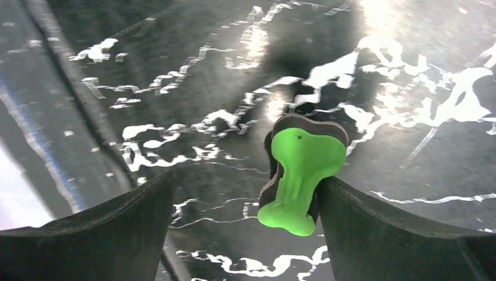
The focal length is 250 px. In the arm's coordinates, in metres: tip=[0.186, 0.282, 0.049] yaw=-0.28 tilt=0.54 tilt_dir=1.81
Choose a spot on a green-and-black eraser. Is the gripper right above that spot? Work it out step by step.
Green-and-black eraser: pixel (298, 175)
Going straight down, the gripper lands at: (251, 148)
Gap right in the picture: about 0.038 m
Gap up in the picture: about 0.010 m (measured in the arm's xy plane; from this camera angle, the point appears below the landing spot)
Picture right, in the arm's axes = (cos(yaw), sin(yaw)) = (cos(-0.28), sin(-0.28)) = (0.961, -0.276)
Picture up, in the arm's axes = (-sin(yaw), cos(yaw)) = (0.276, 0.961)
Move = gap right * picture right + gap up * picture up = 0.038 * (0.961, -0.276) + 0.010 * (0.276, 0.961) = (0.039, -0.001) m
New position = tip + move = (0.186, 0.282) + (0.039, -0.001) = (0.225, 0.281) m
Distance to move = sqrt(0.039^2 + (-0.001)^2) = 0.039 m
Lined up (within 0.02 m)? 0.039 >= 0.02, so no
